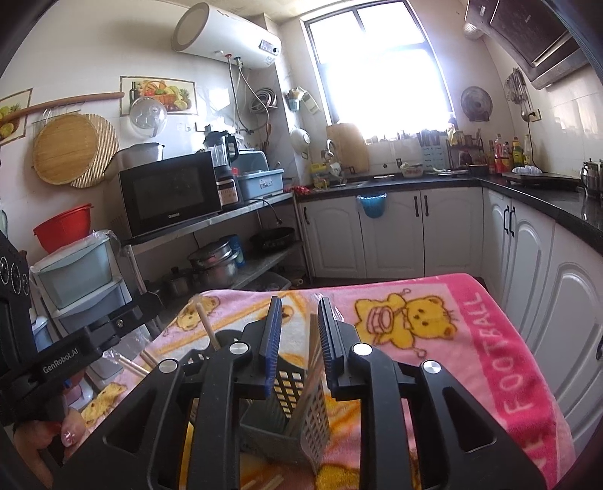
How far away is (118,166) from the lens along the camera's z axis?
643 millimetres

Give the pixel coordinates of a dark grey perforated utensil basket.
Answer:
(298, 407)

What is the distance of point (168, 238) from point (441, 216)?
140.8 cm

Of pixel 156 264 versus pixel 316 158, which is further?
pixel 316 158

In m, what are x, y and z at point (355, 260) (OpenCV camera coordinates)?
(0.390, 0.084, 1.564)

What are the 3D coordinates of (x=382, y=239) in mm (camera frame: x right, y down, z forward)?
(533, -55, 1415)

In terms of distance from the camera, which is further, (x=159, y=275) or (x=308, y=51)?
(x=308, y=51)

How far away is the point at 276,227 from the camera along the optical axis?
1.770 m

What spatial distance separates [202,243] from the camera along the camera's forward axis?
1.346 metres

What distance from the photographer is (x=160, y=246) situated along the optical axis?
1100mm

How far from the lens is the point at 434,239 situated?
1248 mm

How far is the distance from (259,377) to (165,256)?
127.2 cm

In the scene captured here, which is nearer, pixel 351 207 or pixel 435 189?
pixel 435 189

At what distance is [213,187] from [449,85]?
1908 millimetres

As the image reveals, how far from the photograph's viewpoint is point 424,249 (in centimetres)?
130.2

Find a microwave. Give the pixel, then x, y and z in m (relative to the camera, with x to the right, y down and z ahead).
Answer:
[170, 192], at (-0.486, -0.208, 0.758)

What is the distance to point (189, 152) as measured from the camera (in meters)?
1.248

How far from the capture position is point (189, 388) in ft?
0.210

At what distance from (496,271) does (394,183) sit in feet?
2.621
